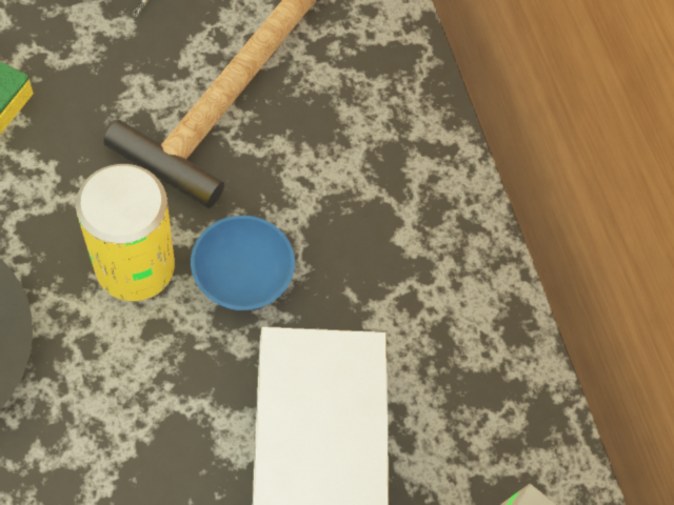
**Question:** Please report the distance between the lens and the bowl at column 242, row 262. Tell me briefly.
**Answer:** Somewhere near 83.0 cm.

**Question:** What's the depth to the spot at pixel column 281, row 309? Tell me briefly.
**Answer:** 81.9 cm.

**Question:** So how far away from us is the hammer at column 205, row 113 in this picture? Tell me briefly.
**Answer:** About 86.4 cm from the camera.

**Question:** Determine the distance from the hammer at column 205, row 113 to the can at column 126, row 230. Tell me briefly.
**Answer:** Around 19.9 cm, point to point.

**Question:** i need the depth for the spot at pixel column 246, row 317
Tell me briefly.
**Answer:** Maybe 81.3 cm.

